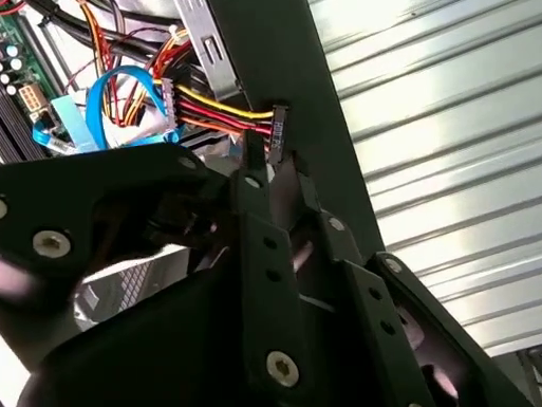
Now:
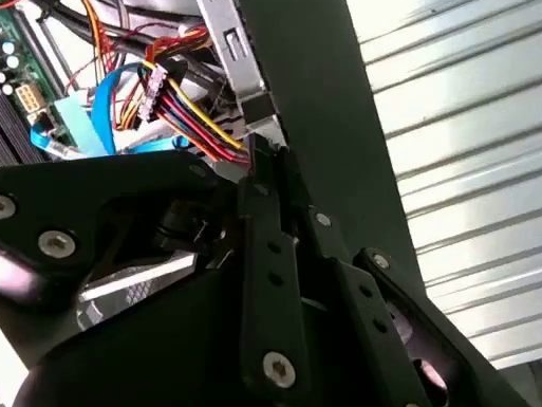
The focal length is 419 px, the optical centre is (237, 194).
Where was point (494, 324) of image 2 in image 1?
[483, 313]
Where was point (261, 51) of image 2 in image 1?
[236, 55]
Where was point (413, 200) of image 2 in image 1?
[402, 193]
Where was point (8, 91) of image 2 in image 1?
[12, 91]
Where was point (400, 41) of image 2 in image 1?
[386, 40]
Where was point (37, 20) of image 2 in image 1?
[39, 25]
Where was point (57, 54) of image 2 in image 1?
[58, 56]
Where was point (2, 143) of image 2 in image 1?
[6, 140]
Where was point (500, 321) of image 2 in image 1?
[488, 311]
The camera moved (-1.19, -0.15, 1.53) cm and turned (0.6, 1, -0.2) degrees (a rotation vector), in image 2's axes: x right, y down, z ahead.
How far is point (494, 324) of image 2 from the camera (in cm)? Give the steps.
In image 1: (483, 313)
Lens distortion: small
Without the rotation = (483, 313) rotated by (-0.6, -1, 0.2) degrees = (474, 317)
Shift in x = 474 - 494 = -20 px
Pixels from centre = 474 - 237 = 237 px
Depth = (focal length × move right - pixels from centre × move ahead) / shift = (419 × (-1.19) - 237 × 1.53) / (-20) = (-498.61 - 362.61) / (-20) = -861.22 / (-20) = 43.1 cm
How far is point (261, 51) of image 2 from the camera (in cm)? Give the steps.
In image 1: (236, 55)
Lens distortion: small
Without the rotation = (236, 55) rotated by (-0.6, -1, 0.2) degrees = (229, 60)
Shift in x = 229 - 261 = -32 px
Pixels from centre = 229 - 237 = -8 px
Depth = (focal length × move right - pixels from centre × move ahead) / shift = (419 × (-1.19) - (-8) × 1.53) / (-32) = (-498.61 - (-12.24)) / (-32) = -486.37 / (-32) = 15.2 cm
